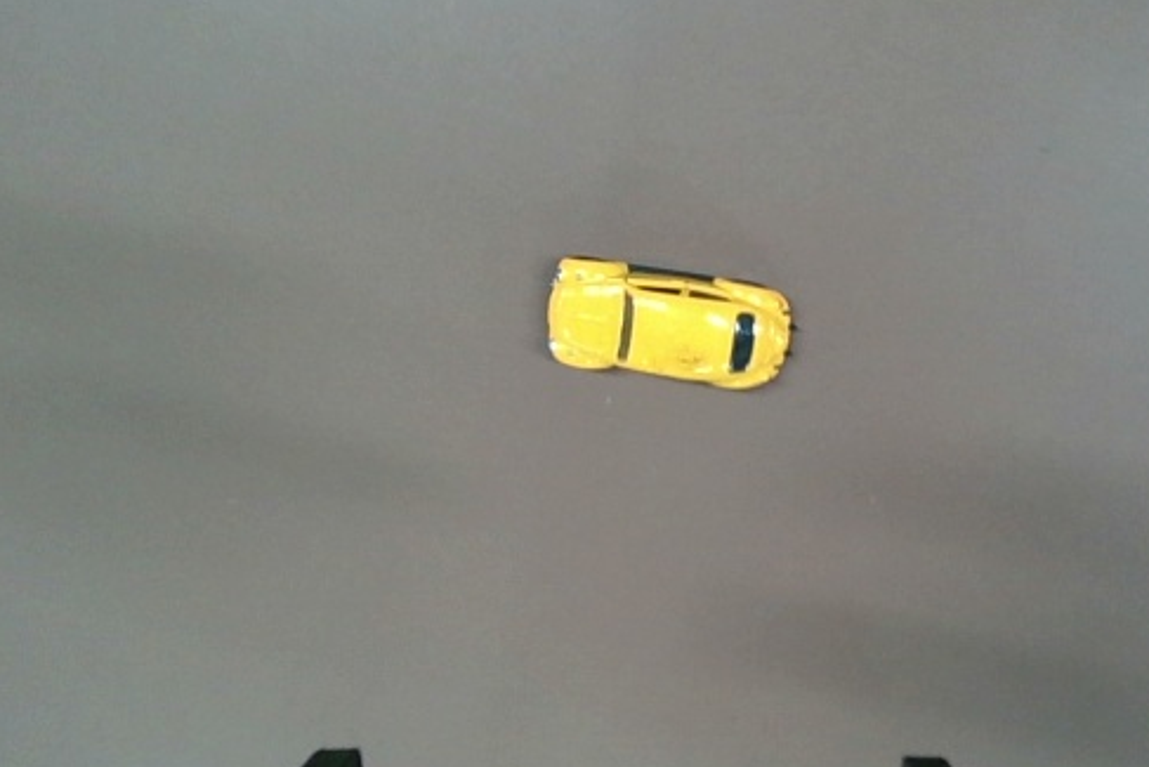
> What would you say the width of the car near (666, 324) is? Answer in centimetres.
4.5 centimetres
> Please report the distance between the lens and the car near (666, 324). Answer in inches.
15.1 inches
